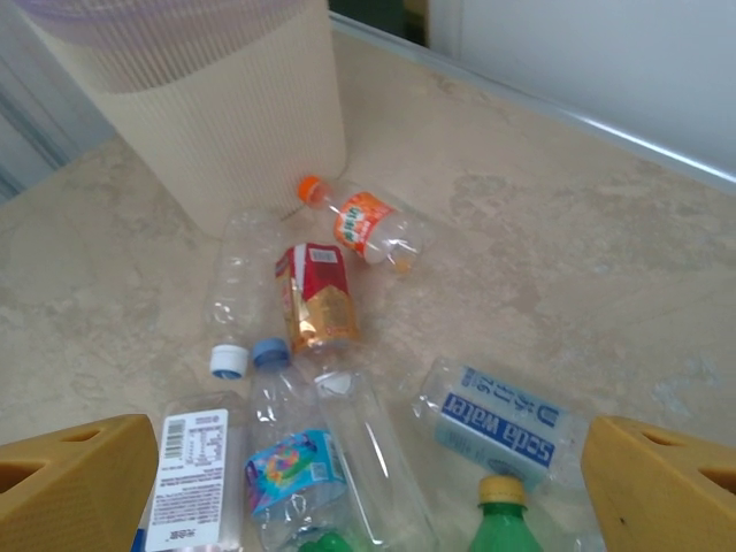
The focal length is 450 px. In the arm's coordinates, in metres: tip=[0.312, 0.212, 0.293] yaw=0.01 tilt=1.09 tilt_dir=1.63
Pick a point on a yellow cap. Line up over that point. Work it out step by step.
Yellow cap: pixel (495, 488)
Spot straight below the gripper: (411, 542)
Offset right in the image ~ 0.057 m
Offset up in the image ~ 0.031 m
Image right, in the arm's axes = (cos(yaw), sin(yaw)) = (cos(0.01), sin(0.01)) = (1.000, 0.010)
Image up, in the arm's axes = (-sin(yaw), cos(yaw)) = (-0.010, 1.000)
Move = offset right * image right + offset up * image up = 0.057 * (1.000, 0.010) + 0.031 * (-0.010, 1.000) = (0.057, 0.032) m
New position = tip + move = (0.312, 0.212) + (0.057, 0.032) = (0.369, 0.244) m
Distance to move = sqrt(0.057**2 + 0.032**2) = 0.065 m
Lined up before the move (within 0.02 m)? 0.065 >= 0.02, so no
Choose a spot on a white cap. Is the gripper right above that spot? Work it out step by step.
White cap: pixel (228, 362)
Spot straight below the gripper: (411, 542)
Offset right in the image ~ -0.146 m
Offset up in the image ~ 0.131 m
Image right, in the arm's axes = (cos(yaw), sin(yaw)) = (cos(0.01), sin(0.01)) = (1.000, 0.010)
Image up, in the arm's axes = (-sin(yaw), cos(yaw)) = (-0.010, 1.000)
Move = offset right * image right + offset up * image up = -0.146 * (1.000, 0.010) + 0.131 * (-0.010, 1.000) = (-0.147, 0.130) m
New position = tip + move = (0.312, 0.212) + (-0.147, 0.130) = (0.165, 0.342) m
Distance to move = sqrt((-0.147)**2 + 0.130**2) = 0.196 m
Lined up (within 0.02 m)? 0.196 >= 0.02, so no
